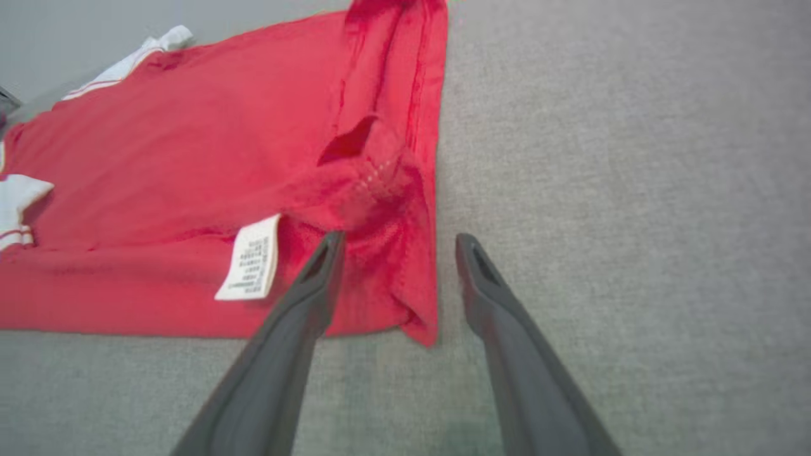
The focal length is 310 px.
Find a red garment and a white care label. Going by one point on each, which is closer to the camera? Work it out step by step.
Red garment: pixel (257, 125), depth ≈ 18.9 cm
White care label: pixel (246, 285), depth ≈ 10.9 cm
Comparison: 10.9 < 18.9
Closer: white care label
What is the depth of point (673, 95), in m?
0.136
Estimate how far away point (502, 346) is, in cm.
7.0
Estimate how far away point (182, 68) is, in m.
0.267
